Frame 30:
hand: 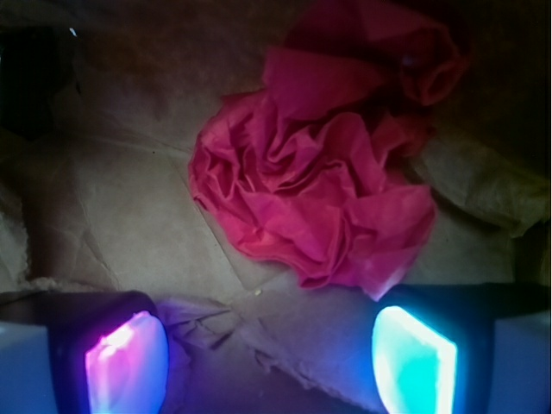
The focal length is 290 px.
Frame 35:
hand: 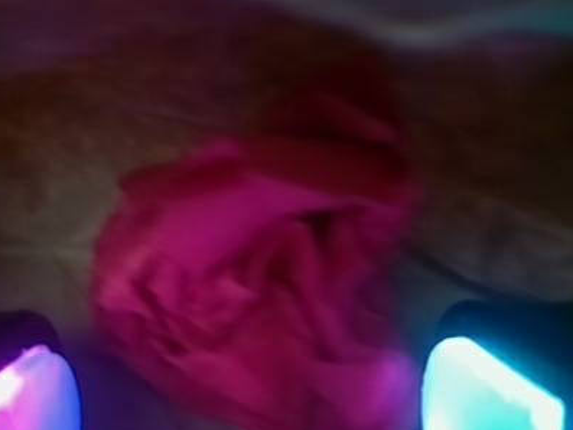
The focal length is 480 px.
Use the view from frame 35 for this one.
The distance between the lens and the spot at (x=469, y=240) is four inches.
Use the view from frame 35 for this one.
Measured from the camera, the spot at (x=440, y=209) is four inches away.
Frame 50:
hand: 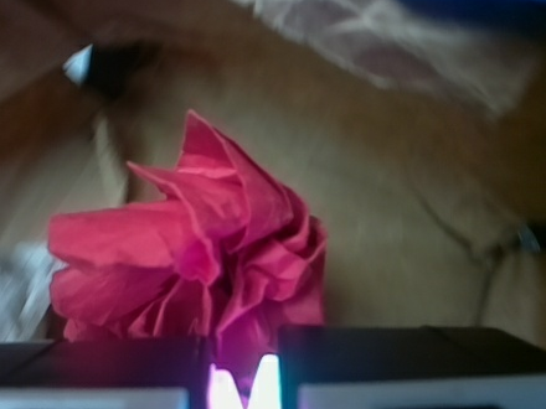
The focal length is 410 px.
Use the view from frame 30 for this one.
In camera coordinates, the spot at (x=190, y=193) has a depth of three inches.
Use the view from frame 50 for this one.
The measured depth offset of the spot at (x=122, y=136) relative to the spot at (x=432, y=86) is three inches.
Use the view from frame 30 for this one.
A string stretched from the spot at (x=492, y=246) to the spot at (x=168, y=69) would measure four inches.
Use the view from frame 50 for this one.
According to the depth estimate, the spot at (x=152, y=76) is six inches from the camera.
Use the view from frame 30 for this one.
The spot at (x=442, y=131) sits three inches from the camera.
